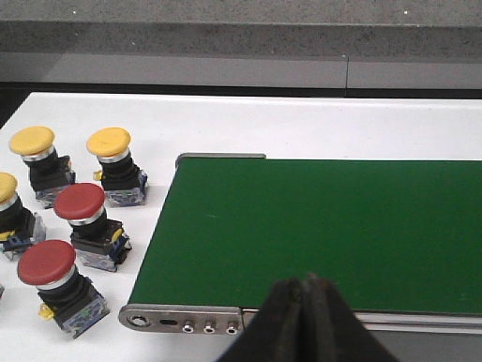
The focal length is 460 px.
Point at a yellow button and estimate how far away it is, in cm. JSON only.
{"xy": [107, 143], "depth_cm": 41.2}
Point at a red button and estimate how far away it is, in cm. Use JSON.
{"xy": [47, 262], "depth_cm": 32.0}
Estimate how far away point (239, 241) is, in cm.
33.8
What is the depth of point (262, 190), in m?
0.375
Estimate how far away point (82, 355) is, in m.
0.351
